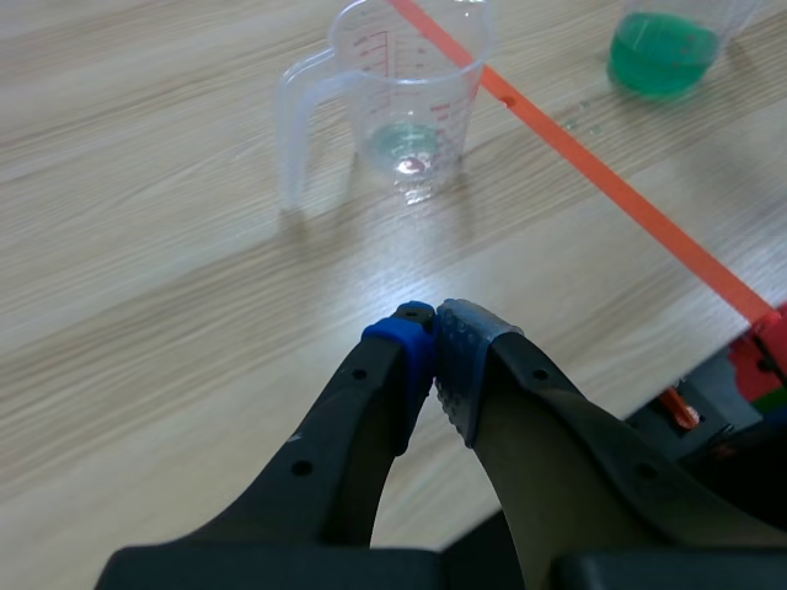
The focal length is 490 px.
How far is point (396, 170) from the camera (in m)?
0.320
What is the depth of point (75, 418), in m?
0.244
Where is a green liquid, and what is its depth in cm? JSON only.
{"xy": [662, 54], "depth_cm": 34.9}
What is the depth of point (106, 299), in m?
0.280
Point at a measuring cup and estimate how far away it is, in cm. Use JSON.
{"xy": [408, 95], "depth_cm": 25.6}
